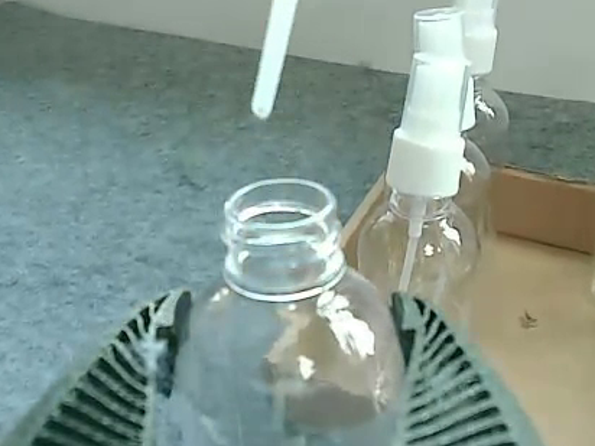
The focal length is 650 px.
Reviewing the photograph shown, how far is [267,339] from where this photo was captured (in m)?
0.107

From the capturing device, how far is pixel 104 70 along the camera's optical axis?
561mm

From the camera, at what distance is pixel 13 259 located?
36.9cm

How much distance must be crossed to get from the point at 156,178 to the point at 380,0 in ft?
0.718

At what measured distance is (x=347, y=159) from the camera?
419 millimetres

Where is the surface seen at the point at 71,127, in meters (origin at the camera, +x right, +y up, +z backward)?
(-0.168, 0.071, -0.484)

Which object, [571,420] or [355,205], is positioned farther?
[355,205]

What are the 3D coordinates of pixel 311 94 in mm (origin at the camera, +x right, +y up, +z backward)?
(11, 99, -495)

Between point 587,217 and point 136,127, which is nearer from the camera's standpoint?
point 587,217

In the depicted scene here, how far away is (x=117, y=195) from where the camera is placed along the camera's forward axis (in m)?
0.409

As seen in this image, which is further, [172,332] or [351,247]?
[351,247]

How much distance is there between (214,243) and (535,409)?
18.4 cm

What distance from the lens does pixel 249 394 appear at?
10.8cm

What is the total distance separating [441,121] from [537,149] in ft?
0.796

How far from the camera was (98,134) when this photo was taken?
0.473m

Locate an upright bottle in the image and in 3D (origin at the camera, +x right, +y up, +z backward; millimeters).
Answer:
(282,413), at (-2, -31, -108)

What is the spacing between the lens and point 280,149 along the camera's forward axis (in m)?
0.435

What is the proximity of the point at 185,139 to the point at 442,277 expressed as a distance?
28.0 centimetres
